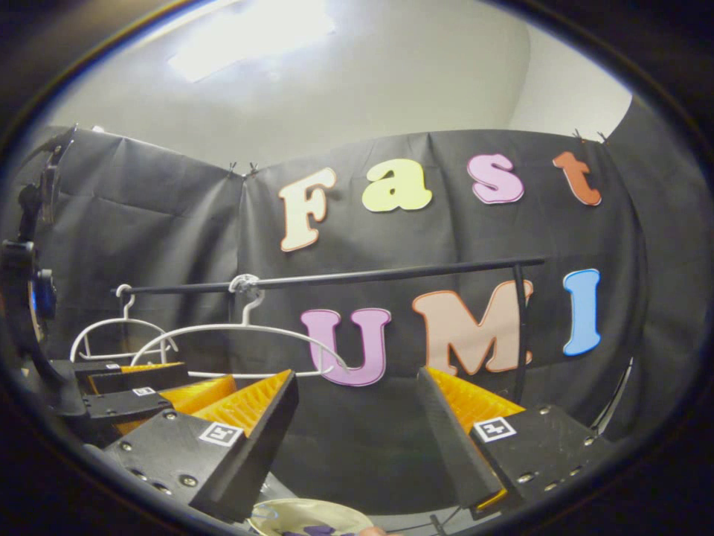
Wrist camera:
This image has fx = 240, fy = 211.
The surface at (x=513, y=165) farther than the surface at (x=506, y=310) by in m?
0.106
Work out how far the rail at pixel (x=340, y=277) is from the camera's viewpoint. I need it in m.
0.361
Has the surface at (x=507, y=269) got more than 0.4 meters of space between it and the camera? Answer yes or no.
Yes.
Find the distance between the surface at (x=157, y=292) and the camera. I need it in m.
0.359
